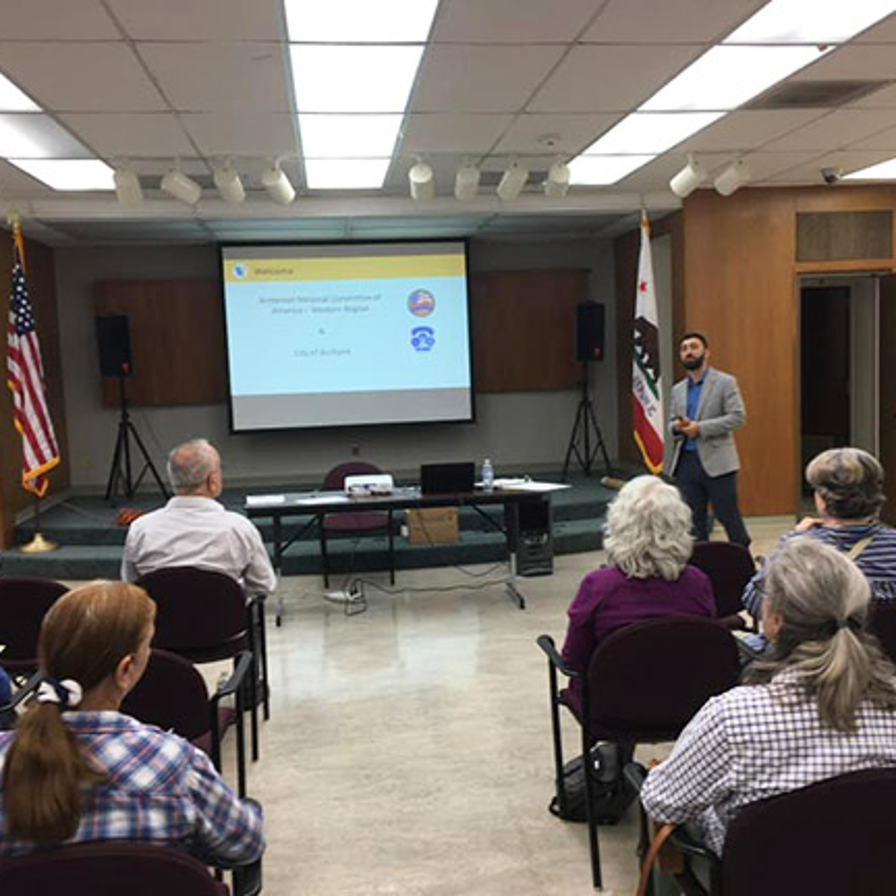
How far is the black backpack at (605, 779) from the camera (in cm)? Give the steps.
Edge pixels: (552, 797), (635, 797)
Real size ~ 27.7 cm
Size in the image = 635 - 552 = 83 px
Focal length ~ 910 px
Depth = focal length * real size / size in the image = 910 * 27.7 / 83 = 303.7 cm
